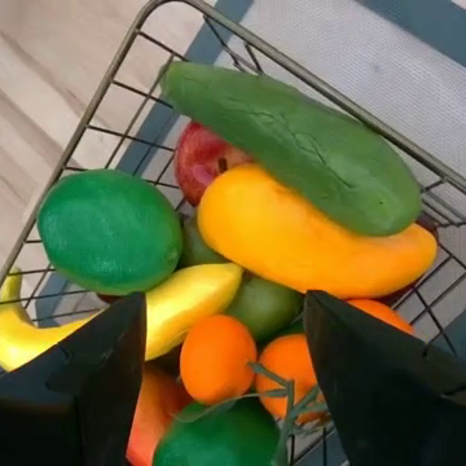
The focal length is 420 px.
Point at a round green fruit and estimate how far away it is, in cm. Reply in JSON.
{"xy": [109, 220], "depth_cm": 21.5}
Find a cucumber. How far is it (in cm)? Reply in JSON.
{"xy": [313, 146], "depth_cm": 16.9}
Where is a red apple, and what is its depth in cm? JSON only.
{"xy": [206, 155], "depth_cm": 25.5}
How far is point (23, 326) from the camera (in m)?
0.268
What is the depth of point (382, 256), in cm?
18.1
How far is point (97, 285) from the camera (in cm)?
22.0
